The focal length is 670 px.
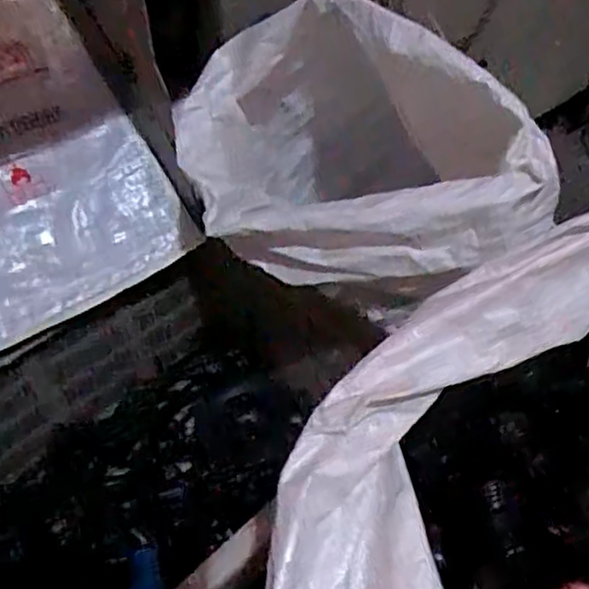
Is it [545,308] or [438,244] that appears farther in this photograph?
[438,244]

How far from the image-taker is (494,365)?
503mm

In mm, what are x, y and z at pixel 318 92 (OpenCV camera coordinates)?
(29, -248, 807)

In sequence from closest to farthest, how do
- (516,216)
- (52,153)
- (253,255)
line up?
1. (516,216)
2. (253,255)
3. (52,153)

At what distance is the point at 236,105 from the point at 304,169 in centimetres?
19.8

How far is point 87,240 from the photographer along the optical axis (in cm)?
89.7

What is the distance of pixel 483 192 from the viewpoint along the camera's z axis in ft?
1.881

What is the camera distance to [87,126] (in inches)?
35.87

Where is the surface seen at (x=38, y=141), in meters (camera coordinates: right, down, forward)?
(-0.325, -0.200, 0.895)

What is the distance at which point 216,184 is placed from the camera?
725mm

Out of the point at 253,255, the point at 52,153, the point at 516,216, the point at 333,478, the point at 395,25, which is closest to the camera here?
the point at 333,478

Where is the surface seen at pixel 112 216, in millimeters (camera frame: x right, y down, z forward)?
(-236, -105, 913)

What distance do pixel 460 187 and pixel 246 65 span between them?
301mm

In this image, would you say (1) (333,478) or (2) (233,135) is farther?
(2) (233,135)

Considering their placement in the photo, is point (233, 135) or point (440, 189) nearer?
point (440, 189)

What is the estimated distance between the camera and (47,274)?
2.875 feet

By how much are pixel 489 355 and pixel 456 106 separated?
1.505 ft

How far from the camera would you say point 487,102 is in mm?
835

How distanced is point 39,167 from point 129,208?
11.9cm

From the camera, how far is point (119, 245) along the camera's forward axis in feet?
2.963

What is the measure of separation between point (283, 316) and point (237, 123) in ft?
1.117

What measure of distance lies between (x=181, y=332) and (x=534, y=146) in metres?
0.597

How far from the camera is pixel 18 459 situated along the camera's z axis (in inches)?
36.90
